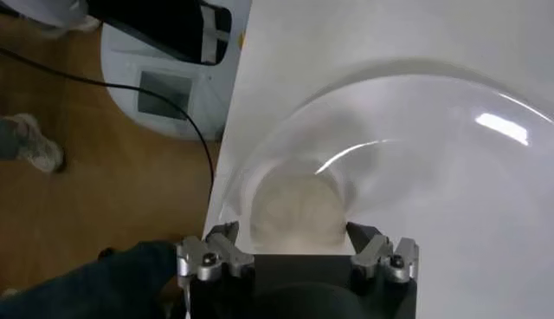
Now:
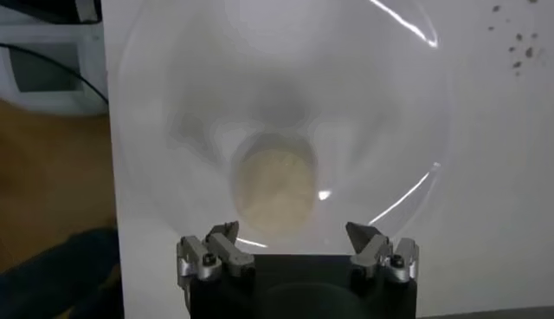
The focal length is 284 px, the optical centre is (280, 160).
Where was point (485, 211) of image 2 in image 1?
out of view
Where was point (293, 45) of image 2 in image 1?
[422, 196]
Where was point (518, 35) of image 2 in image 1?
out of view
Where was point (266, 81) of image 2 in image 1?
[378, 228]
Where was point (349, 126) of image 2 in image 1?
[469, 307]
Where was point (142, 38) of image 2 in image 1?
[260, 160]
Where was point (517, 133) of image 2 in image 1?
out of view
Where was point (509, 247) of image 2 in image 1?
out of view
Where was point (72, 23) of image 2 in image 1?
[193, 62]
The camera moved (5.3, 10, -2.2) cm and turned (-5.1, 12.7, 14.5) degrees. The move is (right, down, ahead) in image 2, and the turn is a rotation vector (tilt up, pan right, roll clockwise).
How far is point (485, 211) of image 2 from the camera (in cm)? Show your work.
Match in image 1: out of view, so can't triangulate
Depth ≈ 32.3 cm
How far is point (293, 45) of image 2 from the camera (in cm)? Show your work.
Match in image 1: (422, 196)
Lens distortion: small
Without the rotation = (422, 196) rotated by (5.1, -12.7, -14.5) degrees = (351, 143)
Parallax in y = 143 - 45 = 98 px
Pixels from centre = 143 - 160 = -17 px
Depth = (focal length × move down - pixels from centre × move ahead) / parallax = (284 × 10 - (-17) × (-2.2)) / 98 = (2840 - 37.4) / 98 = 2802.6 / 98 = 28.6 cm
